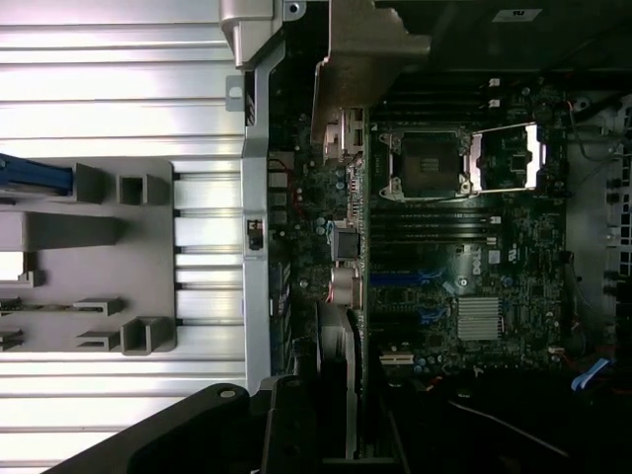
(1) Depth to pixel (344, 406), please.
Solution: 11.8 cm
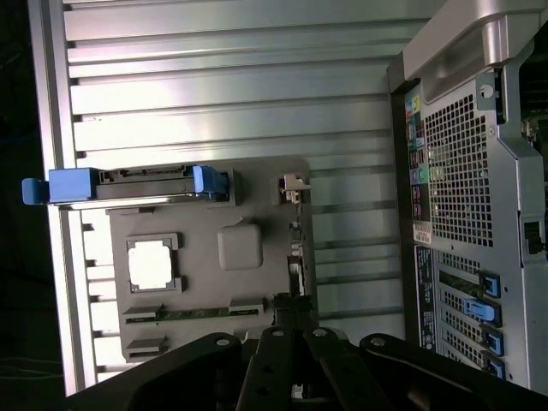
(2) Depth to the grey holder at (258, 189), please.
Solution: 36.6 cm
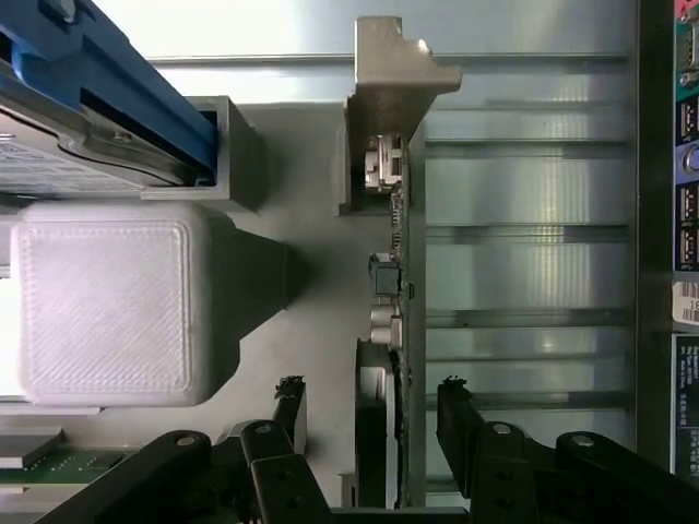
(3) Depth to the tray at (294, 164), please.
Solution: 19.7 cm
